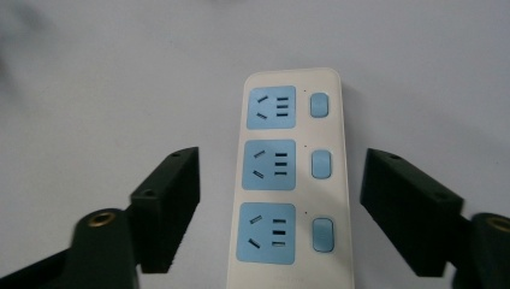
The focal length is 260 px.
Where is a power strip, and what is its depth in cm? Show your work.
Pixel: (291, 249)
Edge pixels: (236, 178), (345, 178)
Apparent size = 345 - 236 = 109 px
Physical size ≈ 6.8 cm
Distance = focal length * physical size / apparent size = 260 * 6.8 / 109 = 16.2 cm
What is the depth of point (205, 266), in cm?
18.2
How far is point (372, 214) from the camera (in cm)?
10.4
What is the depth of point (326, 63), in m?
0.221
